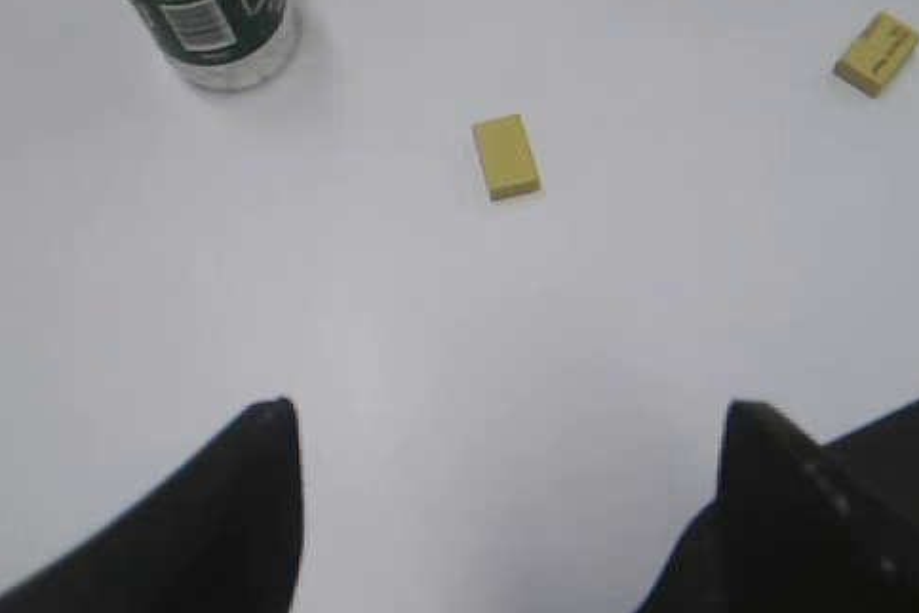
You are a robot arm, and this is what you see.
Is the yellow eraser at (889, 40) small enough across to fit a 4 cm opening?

yes

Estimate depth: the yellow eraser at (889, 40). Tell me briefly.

39.7 cm from the camera.

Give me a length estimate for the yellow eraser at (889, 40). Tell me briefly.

Maybe 3.3 cm.

